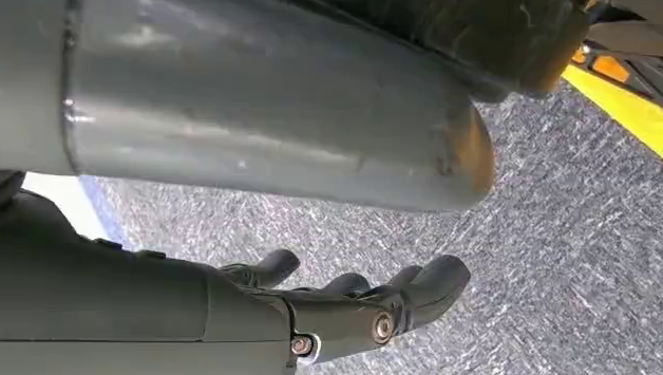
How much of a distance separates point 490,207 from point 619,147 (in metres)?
0.160

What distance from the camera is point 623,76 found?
0.468 meters

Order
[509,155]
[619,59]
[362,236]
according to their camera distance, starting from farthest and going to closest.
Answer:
1. [362,236]
2. [509,155]
3. [619,59]

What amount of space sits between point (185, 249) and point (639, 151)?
88.6 cm

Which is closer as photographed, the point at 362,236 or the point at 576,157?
the point at 576,157

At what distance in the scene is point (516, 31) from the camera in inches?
3.08

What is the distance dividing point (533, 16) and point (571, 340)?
22.22 inches

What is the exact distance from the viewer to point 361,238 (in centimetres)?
72.0

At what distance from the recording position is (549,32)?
8.1 centimetres

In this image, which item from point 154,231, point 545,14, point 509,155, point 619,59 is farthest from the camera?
point 154,231

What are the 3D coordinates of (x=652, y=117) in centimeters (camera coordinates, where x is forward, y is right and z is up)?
(46.8, 33.5, 7.3)

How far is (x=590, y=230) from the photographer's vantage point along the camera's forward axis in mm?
512

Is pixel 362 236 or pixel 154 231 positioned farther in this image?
pixel 154 231

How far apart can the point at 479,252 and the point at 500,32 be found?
1.838 ft

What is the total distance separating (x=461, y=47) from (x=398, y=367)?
0.692 metres

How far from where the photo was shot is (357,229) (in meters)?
0.725

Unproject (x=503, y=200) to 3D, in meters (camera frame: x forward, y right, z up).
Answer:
(0.574, 0.218, -0.016)

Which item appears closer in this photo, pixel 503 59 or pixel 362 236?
pixel 503 59

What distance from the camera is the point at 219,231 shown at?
0.951 metres

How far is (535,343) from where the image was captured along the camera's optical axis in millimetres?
560

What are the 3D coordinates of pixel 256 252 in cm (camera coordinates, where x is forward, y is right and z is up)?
(88.7, -14.6, -12.8)

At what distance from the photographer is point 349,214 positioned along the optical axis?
730 millimetres

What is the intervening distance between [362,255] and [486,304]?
20.7 centimetres
